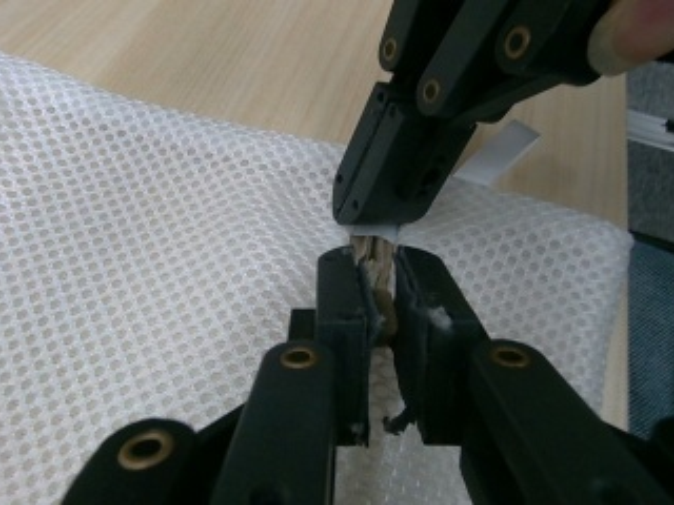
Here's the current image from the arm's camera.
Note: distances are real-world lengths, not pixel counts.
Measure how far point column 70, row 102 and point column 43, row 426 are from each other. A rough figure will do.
About 10 cm.
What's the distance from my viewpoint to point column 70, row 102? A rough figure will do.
About 15 cm.
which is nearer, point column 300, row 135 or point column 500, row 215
Point column 500, row 215.
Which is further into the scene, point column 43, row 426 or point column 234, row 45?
Point column 234, row 45.
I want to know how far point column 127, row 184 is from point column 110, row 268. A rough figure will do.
About 3 cm.
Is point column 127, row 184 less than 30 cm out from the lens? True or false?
True.
